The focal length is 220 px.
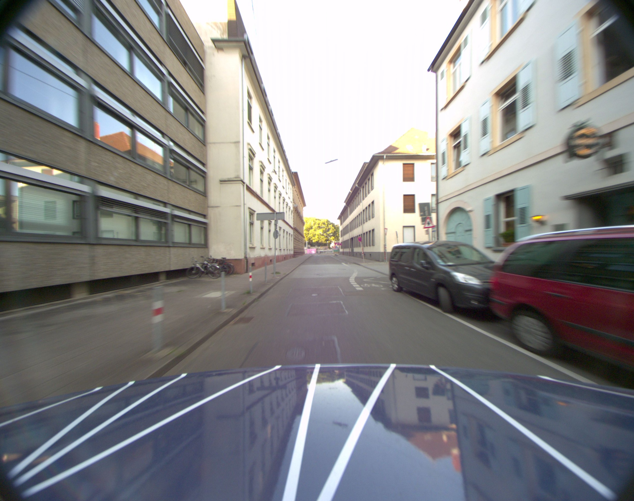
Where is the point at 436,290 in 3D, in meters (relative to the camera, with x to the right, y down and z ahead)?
(2.96, 0.94, 5.58)

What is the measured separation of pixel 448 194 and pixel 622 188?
6818mm

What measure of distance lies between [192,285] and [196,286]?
35 centimetres

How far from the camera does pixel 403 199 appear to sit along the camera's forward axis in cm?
2435

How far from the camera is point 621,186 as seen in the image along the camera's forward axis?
495 centimetres

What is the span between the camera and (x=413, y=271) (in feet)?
21.9

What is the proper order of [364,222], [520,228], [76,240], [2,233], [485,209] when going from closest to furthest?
[2,233] → [76,240] → [520,228] → [485,209] → [364,222]

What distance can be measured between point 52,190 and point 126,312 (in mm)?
3577

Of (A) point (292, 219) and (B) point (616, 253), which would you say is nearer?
(B) point (616, 253)

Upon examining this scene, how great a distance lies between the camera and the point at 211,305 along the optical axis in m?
6.66

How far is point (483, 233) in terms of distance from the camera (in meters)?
9.14

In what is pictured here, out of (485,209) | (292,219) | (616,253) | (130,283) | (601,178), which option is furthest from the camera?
(292,219)

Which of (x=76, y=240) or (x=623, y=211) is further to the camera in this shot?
(x=76, y=240)

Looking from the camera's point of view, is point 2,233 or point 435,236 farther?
point 435,236

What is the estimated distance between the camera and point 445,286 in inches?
199

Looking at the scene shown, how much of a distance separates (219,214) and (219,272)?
13.9 feet

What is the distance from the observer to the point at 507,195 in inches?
315

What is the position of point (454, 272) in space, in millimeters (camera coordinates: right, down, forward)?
(3284, 465, 5360)

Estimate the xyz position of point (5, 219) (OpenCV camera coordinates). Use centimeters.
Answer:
(-675, -73, 481)

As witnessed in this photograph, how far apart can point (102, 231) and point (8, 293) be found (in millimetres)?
26680

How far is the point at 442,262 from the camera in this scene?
6900 mm

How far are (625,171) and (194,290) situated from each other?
44.6ft

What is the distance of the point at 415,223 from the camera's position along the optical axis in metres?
24.4
